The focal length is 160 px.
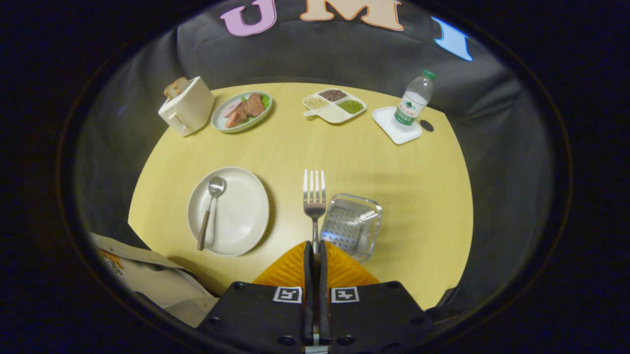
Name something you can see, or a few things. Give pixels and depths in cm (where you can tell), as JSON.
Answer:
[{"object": "wire cutlery holder", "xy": [352, 224]}, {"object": "spoon", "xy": [216, 186], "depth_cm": 32.3}, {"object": "metal fork", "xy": [314, 196]}, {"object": "paper bag", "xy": [142, 275]}, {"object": "pale round plate", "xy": [241, 216], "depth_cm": 30.8}, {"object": "water bottle", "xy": [412, 102]}]

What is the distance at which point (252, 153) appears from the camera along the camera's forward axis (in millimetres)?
382

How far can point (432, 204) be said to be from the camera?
0.31 m

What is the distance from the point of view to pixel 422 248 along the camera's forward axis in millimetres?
272

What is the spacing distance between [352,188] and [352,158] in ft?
0.27

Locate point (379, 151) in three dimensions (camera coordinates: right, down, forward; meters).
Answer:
(0.148, -0.089, 0.367)

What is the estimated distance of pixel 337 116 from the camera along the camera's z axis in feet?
1.33

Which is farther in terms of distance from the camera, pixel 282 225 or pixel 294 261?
pixel 282 225

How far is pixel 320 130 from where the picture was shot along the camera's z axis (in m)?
0.40

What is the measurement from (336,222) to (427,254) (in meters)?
0.23

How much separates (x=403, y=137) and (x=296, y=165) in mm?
295

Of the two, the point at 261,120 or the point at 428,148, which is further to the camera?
the point at 261,120

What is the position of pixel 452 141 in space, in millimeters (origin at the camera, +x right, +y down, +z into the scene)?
(445, -160, 377)

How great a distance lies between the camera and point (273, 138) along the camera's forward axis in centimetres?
39.9

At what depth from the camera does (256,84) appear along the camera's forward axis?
54.0 centimetres

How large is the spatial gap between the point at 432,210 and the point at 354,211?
0.647 feet

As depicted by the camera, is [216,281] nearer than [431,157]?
Yes

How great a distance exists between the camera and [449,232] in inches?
10.90
